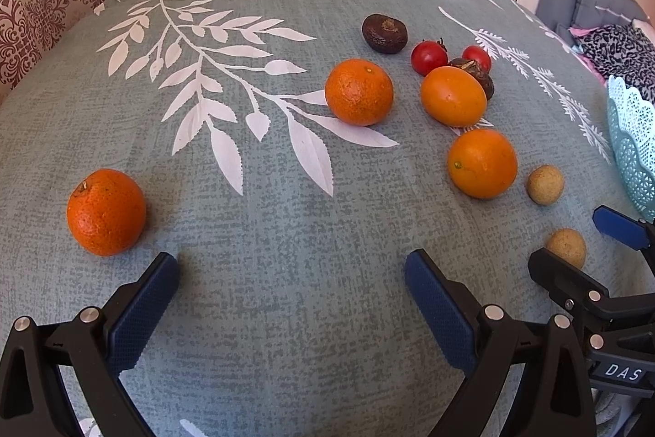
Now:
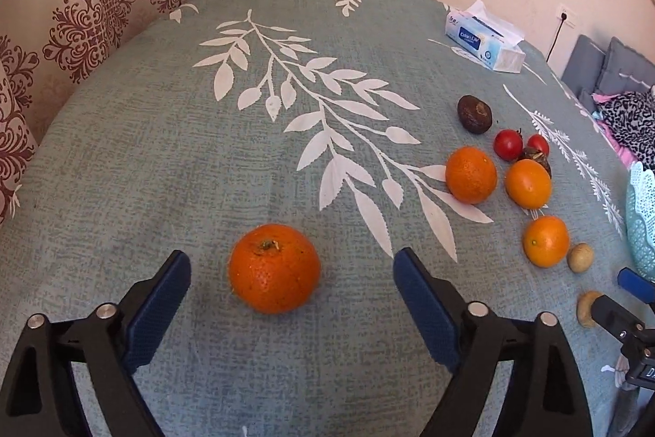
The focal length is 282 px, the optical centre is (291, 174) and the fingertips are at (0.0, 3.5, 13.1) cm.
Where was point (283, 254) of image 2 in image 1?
[90, 192]
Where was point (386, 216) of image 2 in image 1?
[243, 151]
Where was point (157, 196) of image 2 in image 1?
[48, 168]
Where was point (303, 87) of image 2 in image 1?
[189, 44]
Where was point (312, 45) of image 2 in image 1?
[212, 4]
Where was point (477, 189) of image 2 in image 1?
[358, 104]
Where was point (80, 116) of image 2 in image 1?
[5, 118]
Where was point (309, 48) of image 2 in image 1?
[208, 7]
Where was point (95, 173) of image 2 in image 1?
[12, 160]
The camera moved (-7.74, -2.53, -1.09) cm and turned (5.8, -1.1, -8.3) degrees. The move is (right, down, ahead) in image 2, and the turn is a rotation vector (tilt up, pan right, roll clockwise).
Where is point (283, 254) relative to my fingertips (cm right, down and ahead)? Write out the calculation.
Match in image 1: (90, 192)
Lens distortion: too large to triangulate
Estimated depth: about 10.5 cm
Right of the camera = (x - centre x) * depth / focal length = (283 - 291) * 10.5 / 282 = -0.3 cm
Down from the camera = (y - centre y) * depth / focal length = (254 - 174) * 10.5 / 282 = 3.0 cm
Offset = (right, down, depth) - fingertips = (-0.3, 3.0, 10.5) - (0.0, 3.5, 13.1) = (-0.3, -0.5, -2.6) cm
Would the fingertips close on that exact spot? maybe
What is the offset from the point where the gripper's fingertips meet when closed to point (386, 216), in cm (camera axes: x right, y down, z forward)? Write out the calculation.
Match in image 1: (243, 151)
Lens distortion: small
Without the rotation = (243, 151) rotated by (-5.8, 1.1, 8.3) degrees = (250, 173)
Disparity in x = 250 - 386 = -136 px
Pixels from centre = 250 - 291 = -41 px
Depth = (focal length * move right - pixels from centre * move ahead) / disparity = (282 * (-7.74) - (-41) * (-1.09)) / (-136) = (-2182.68 - 44.69) / (-136) = -2227.37 / (-136) = 16.4 cm
Right of the camera: about 5.8 cm
Down from the camera: about 2.6 cm
Offset = (right, down, depth) - fingertips = (5.8, 2.6, 16.4) - (0.0, 3.5, 13.1) = (5.8, -0.9, 3.3) cm
Would the fingertips close on that exact spot? no
